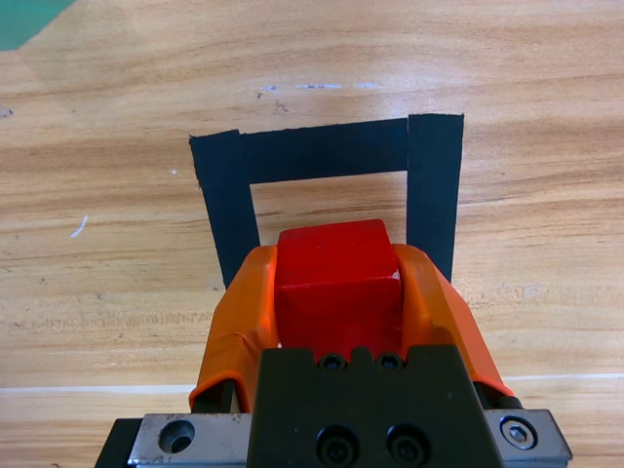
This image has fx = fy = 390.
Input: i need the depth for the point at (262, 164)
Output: approx. 15.1 cm
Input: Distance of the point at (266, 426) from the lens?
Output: approx. 6.2 cm
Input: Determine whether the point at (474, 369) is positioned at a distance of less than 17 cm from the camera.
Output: yes
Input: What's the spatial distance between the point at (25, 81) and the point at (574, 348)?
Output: approx. 26.1 cm
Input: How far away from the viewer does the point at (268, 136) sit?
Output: approx. 14.6 cm
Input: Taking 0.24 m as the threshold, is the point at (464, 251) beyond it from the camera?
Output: no
